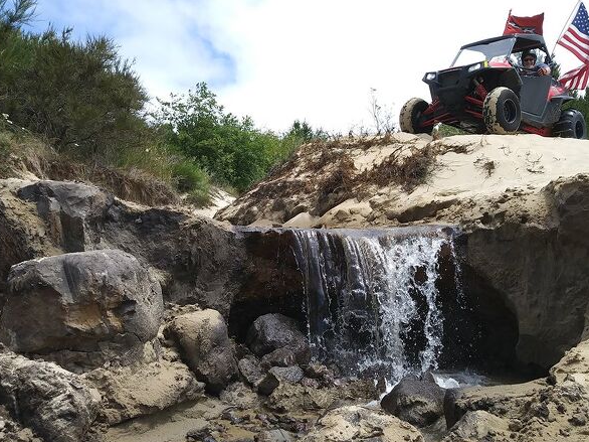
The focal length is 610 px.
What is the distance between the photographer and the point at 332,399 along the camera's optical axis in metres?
5.08

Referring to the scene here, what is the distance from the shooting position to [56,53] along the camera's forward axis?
930 cm

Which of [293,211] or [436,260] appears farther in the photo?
[293,211]

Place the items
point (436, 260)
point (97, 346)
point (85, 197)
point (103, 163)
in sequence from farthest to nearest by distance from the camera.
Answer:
point (103, 163)
point (436, 260)
point (85, 197)
point (97, 346)

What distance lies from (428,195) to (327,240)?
258cm

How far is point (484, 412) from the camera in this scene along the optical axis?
3773 millimetres

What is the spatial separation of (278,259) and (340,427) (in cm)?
308

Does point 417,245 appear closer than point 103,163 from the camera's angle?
Yes

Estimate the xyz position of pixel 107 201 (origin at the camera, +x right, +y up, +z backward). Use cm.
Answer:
(-171, 17, -568)

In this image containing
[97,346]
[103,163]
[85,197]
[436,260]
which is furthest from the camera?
[103,163]

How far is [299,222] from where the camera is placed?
9.84 metres

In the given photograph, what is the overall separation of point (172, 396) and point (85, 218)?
1.79 m

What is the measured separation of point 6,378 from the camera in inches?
151

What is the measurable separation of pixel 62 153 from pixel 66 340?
5.09m

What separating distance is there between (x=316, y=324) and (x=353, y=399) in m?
1.44

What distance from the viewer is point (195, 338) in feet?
16.5

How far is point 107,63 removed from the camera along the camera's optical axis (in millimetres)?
9934

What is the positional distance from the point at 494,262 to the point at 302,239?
6.74 feet

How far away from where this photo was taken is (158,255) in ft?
19.1

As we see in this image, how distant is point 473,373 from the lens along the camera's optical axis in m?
6.47

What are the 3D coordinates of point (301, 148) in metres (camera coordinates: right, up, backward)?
(0.14, 1.46, -12.48)

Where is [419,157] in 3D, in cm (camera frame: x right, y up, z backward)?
(199, 101, -973)
